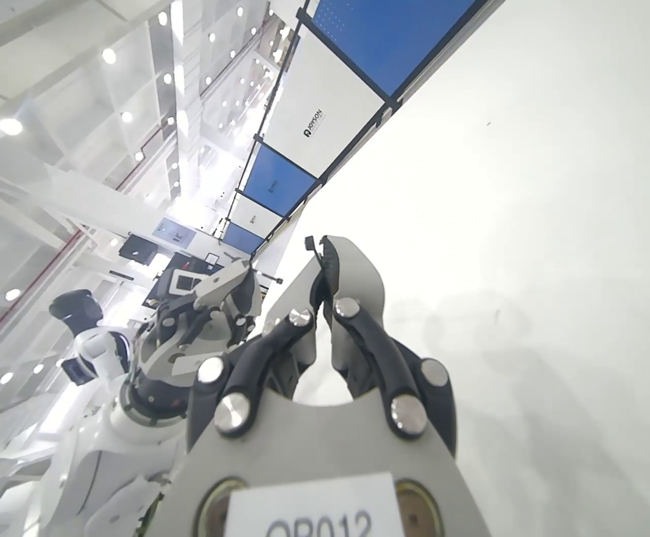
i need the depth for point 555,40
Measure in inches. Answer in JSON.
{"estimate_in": 7.3}
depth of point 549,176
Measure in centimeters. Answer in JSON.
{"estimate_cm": 14.5}
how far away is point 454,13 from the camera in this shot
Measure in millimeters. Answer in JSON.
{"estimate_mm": 1604}
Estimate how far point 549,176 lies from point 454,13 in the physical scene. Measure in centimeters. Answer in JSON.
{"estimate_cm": 233.1}
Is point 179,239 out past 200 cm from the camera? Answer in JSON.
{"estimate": true}
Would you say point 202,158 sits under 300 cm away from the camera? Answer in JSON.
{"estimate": false}
